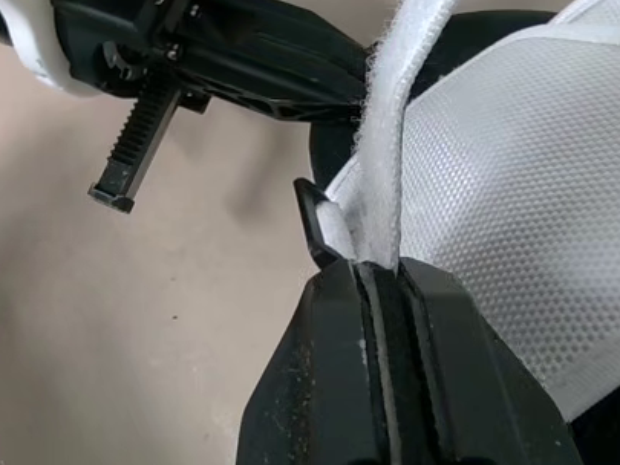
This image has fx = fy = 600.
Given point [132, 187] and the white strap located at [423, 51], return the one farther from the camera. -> point [132, 187]
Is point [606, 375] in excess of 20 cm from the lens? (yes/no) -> No.
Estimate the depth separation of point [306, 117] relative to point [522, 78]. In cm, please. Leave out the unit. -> 3.9
